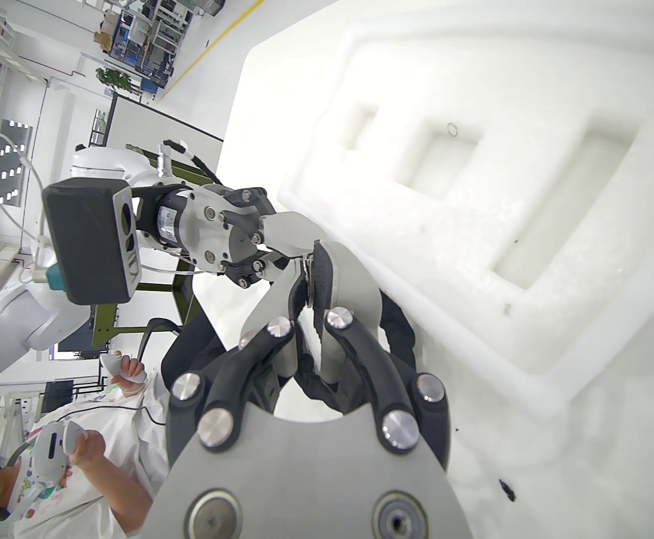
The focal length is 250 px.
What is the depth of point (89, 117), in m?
4.612
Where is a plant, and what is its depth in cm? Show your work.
Position in the image: (114, 79)
Opposite edges: (96, 75), (131, 83)
Span in the image = √((131 − 96)² + (83 − 75)²) = 36 px
True span ≈ 68.6 cm
Depth = focal length × true span ÷ span in the image = 250 × 68.6 ÷ 36 = 476.4 cm
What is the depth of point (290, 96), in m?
0.371
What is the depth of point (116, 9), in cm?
372.9
